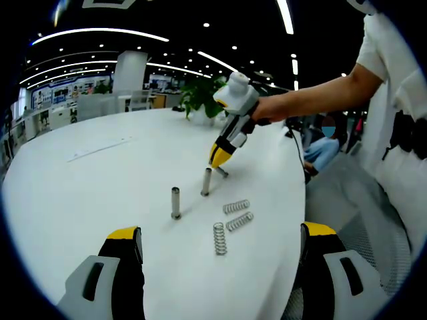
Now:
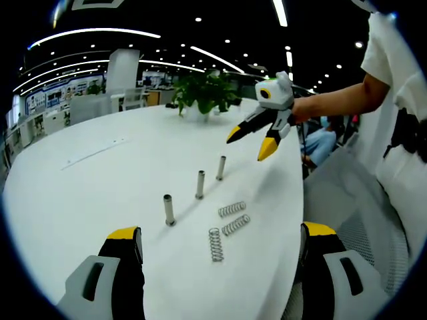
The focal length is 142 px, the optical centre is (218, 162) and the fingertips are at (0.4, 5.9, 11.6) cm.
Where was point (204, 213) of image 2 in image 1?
[209, 209]
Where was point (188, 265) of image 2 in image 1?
[192, 258]
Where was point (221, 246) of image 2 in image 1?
[225, 240]
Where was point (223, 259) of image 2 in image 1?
[226, 252]
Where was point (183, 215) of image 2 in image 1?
[188, 210]
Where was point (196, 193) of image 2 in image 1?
[202, 189]
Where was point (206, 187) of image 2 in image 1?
[212, 184]
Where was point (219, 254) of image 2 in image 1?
[223, 247]
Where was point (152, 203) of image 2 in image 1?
[158, 197]
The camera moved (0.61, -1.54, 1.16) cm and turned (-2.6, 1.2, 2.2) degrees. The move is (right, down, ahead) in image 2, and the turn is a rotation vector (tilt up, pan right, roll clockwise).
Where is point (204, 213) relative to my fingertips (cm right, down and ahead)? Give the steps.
In image 1: (209, 209)
Lens distortion: small
Corrected for the turn = (209, 209) rotated by (2.6, -1.2, -2.2) degrees = (208, 202)
Disparity in y = 202 - 213 = -11 px
Pixels from centre = 202 - 162 = 40 px
Depth = (focal length * move down - pixels from centre * move ahead) / disparity = (142 * (-1.54) - 40 * 1.16) / (-11) = (-218.68 - 46.4) / (-11) = -265.08 / (-11) = 24.1 cm
Right of the camera: about -2.6 cm
Down from the camera: about 9.2 cm
Offset = (right, down, depth) - fingertips = (-2.6, 9.2, 24.1) - (0.4, 5.9, 11.6) = (-3.0, 3.3, 12.5) cm
Between the fingers? no
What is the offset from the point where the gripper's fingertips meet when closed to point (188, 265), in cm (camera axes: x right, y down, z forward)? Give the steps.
In image 1: (192, 258)
Lens distortion: too large to triangulate
Depth: about 14.9 cm
Right of the camera: about -4.1 cm
Down from the camera: about 13.9 cm
Offset = (right, down, depth) - fingertips = (-4.1, 13.9, 14.9) - (0.4, 5.9, 11.6) = (-4.5, 8.0, 3.3) cm
Between the fingers? no
